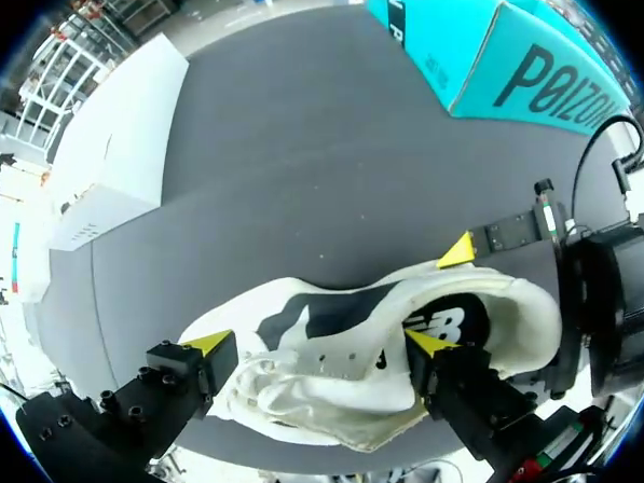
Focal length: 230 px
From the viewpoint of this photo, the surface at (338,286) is 0.19 m away.
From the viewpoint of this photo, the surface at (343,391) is 0.09 m away.
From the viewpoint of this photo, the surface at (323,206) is 0.20 m away.
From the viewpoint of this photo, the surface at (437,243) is 0.18 m away.
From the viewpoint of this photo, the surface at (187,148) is 0.23 m away.
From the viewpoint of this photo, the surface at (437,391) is 0.06 m away.
